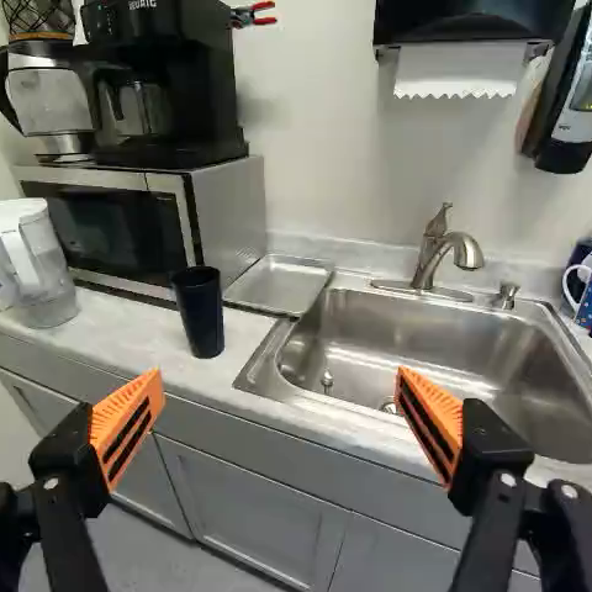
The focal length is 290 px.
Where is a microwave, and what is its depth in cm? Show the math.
Location: (132, 227)
Edges: (138, 169), (143, 294)
Size in pixels = sqrt((143 - 138)**2 + (294 - 169)**2) = 125 px
Real size ~ 29.1 cm
Depth = focal length * real size / size in pixels = 290 * 29.1 / 125 = 67.5 cm
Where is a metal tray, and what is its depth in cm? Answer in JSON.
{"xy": [283, 284], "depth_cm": 85.3}
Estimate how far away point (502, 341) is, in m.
0.728
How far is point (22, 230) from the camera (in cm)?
55.0
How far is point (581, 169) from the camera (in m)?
0.589
